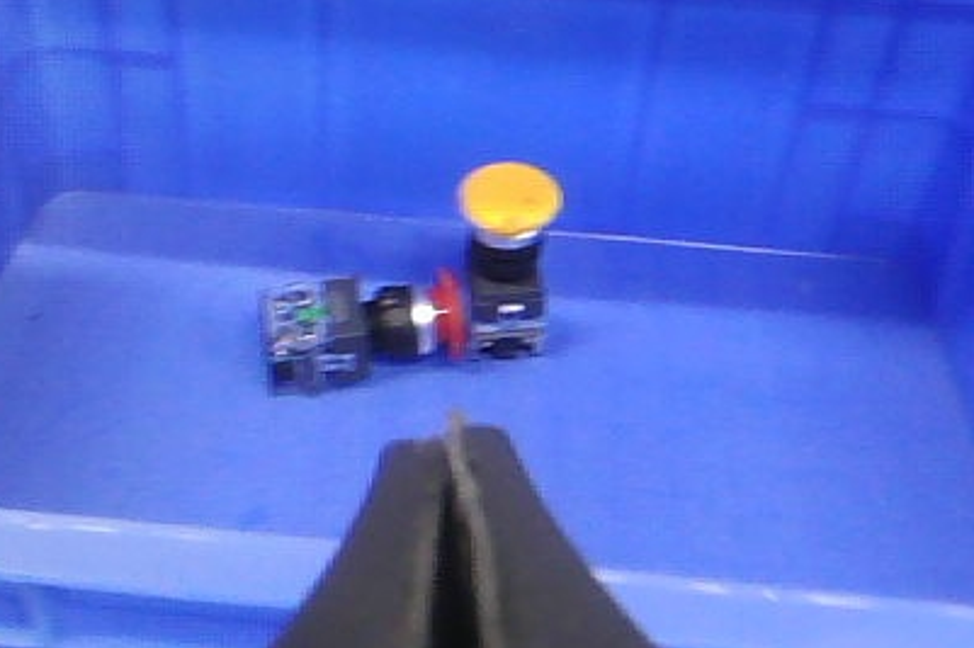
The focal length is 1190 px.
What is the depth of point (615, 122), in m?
0.504
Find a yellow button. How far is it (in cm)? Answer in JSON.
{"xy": [511, 200], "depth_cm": 44.3}
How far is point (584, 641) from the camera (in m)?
0.078
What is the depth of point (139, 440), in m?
0.437
